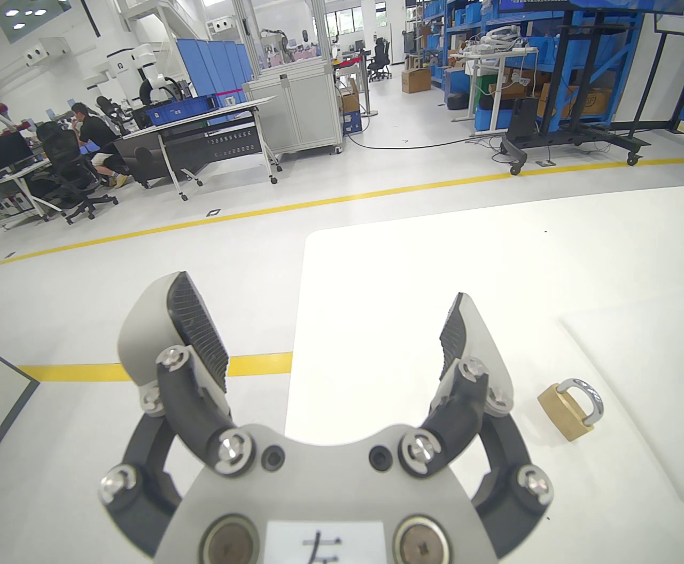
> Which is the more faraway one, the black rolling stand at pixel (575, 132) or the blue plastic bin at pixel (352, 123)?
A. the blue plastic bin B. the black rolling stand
A.
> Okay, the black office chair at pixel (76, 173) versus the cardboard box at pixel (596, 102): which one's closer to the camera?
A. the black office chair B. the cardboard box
B.
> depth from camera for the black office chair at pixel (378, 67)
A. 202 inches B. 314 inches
A.
